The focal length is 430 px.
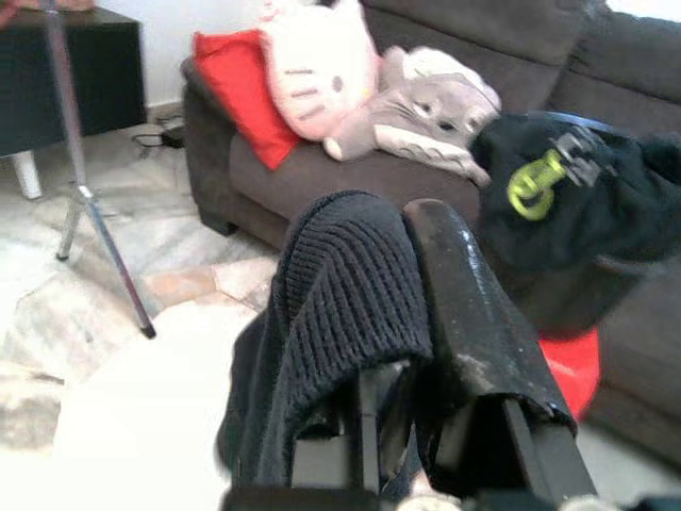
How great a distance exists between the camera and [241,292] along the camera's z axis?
49.22 inches

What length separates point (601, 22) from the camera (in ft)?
3.870

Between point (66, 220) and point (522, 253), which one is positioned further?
point (66, 220)

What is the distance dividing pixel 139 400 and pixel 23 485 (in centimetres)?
22.5

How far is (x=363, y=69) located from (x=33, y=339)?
100.6 centimetres

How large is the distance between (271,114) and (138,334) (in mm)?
628

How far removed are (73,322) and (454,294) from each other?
1198mm

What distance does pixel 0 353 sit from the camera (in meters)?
0.941

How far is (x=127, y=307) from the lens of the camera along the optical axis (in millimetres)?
1114

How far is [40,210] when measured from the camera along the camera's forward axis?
1346 millimetres

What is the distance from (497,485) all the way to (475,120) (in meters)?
1.028

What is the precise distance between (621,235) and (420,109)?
0.621 m

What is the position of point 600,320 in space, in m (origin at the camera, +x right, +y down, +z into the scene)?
(0.388, 0.109, 0.645)

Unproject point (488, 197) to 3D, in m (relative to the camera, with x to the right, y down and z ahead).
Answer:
(0.196, -0.068, 0.574)

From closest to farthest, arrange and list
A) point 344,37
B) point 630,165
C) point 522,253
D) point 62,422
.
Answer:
point 630,165 < point 522,253 < point 62,422 < point 344,37

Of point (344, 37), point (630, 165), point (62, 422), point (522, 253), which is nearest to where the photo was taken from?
point (630, 165)

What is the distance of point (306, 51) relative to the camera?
0.975m

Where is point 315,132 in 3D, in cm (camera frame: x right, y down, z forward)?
(-6.2, -27.8, 103.8)

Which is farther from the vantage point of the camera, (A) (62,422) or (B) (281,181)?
(B) (281,181)

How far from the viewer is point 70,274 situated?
3.807 feet

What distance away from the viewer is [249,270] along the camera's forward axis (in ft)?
4.361

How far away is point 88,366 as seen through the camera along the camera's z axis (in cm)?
96.0
